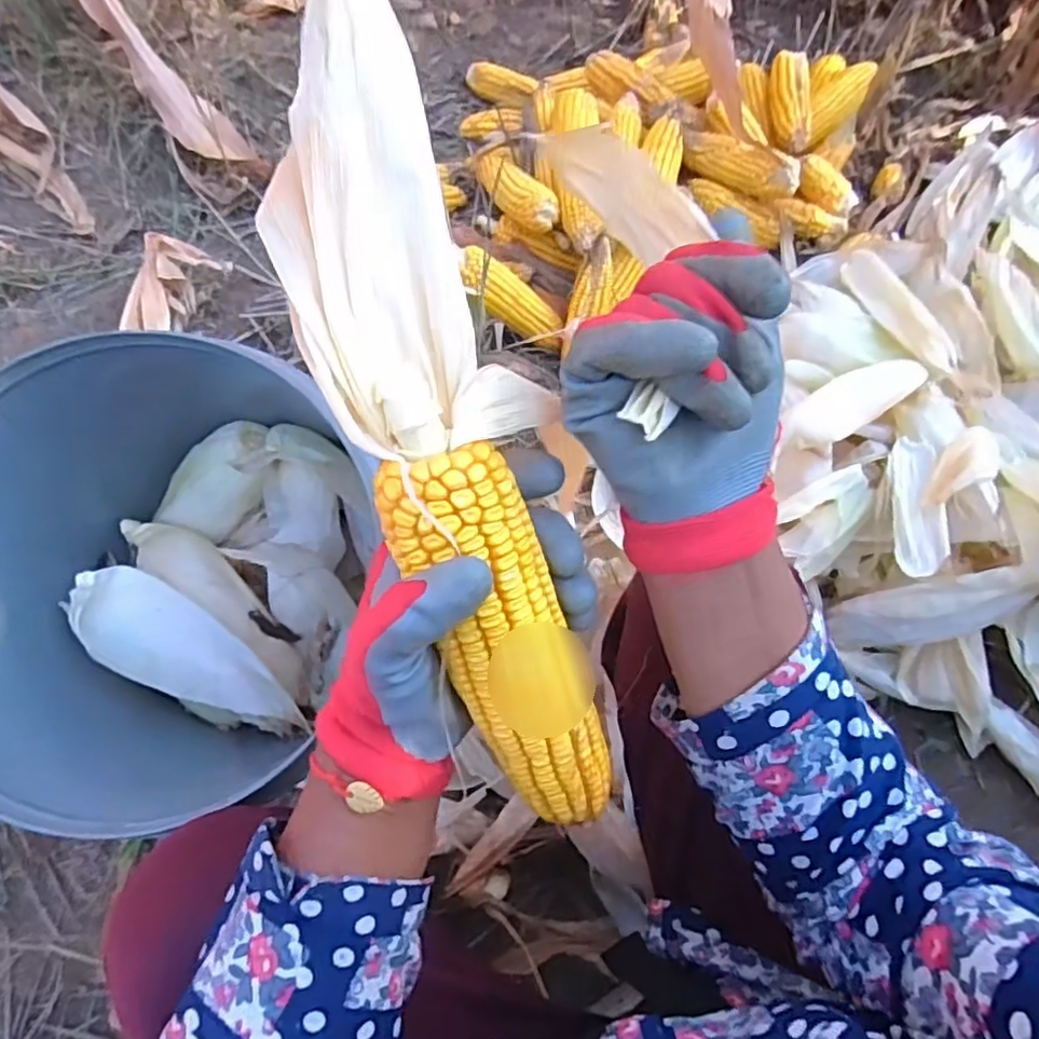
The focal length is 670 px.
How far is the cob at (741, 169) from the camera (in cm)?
85.0
